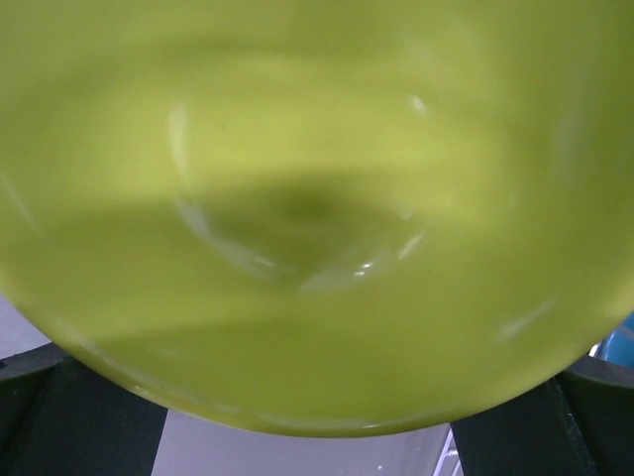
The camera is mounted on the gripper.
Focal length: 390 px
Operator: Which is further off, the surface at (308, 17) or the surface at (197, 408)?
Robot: The surface at (308, 17)
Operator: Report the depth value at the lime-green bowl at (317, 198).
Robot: 105 millimetres
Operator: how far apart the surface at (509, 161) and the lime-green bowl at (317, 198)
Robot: 48 millimetres
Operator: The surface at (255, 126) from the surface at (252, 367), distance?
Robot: 61 millimetres
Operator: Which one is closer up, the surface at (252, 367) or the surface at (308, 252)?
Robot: The surface at (252, 367)
